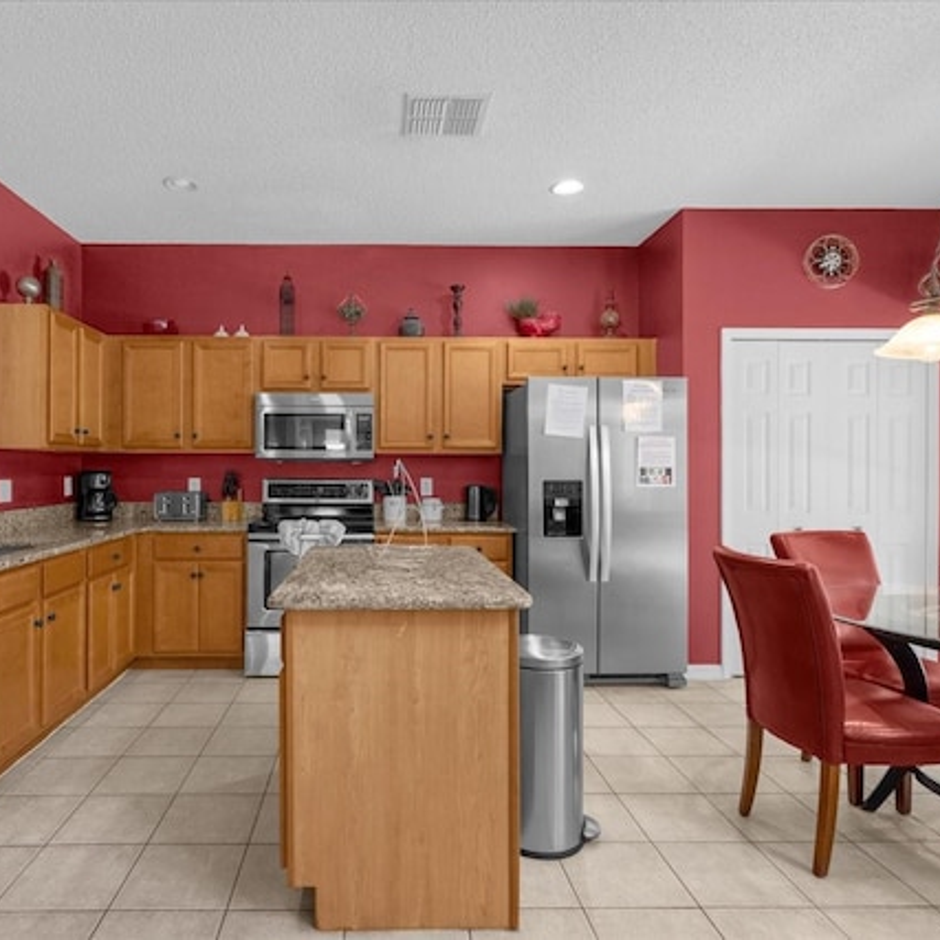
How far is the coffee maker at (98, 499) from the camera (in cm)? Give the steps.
Endpoints: (95, 470), (95, 523)
Physical span ≈ 35.5 cm
Apparent span = 523 - 470 = 53 px
Focal length ≈ 710 px
Depth = focal length · physical span / apparent span = 710 · 35.5 / 53 = 475.6 cm
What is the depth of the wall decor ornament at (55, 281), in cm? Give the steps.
Endpoints: (54, 258), (54, 309)
Physical span ≈ 30.1 cm
Apparent span = 309 - 258 = 51 px
Depth = focal length · physical span / apparent span = 710 · 30.1 / 51 = 419.0 cm
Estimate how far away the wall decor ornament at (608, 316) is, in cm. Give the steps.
Endpoints: (611, 291), (611, 335)
Physical span ≈ 30.8 cm
Apparent span = 335 - 291 = 44 px
Depth = focal length · physical span / apparent span = 710 · 30.8 / 44 = 497.0 cm
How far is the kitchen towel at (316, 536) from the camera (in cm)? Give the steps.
Endpoints: (279, 540), (346, 534)
Physical span ≈ 30.0 cm
Apparent span = √((346 - 279)² + (540 - 534)²) = 67 px
Depth = focal length · physical span / apparent span = 710 · 30.0 / 67 = 317.9 cm
